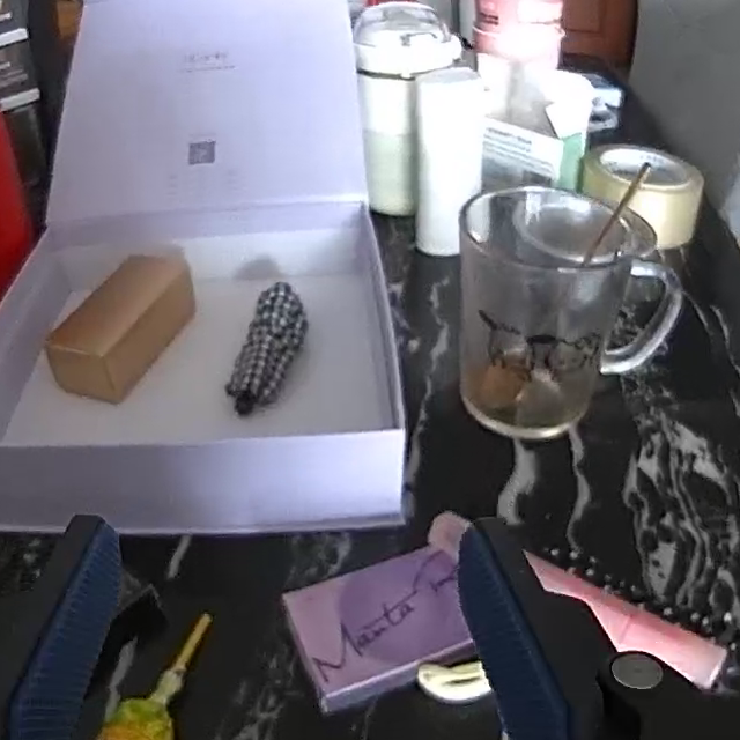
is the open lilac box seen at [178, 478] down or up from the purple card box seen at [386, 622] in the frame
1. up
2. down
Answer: 1
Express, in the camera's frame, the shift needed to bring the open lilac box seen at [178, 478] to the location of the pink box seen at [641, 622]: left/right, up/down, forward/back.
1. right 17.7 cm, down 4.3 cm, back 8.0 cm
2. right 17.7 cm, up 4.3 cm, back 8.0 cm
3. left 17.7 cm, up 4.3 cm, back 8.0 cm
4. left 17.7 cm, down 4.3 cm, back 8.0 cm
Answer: 1
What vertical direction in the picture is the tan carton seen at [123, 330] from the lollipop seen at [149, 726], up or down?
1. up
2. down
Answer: 1
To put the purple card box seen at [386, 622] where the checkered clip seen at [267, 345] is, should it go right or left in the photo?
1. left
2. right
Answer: 1
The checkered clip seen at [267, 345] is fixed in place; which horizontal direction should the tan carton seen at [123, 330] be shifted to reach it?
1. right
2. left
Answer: 1
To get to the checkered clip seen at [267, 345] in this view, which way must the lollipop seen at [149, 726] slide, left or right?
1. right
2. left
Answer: 1
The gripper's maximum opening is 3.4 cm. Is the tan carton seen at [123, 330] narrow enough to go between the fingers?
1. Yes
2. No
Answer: 2
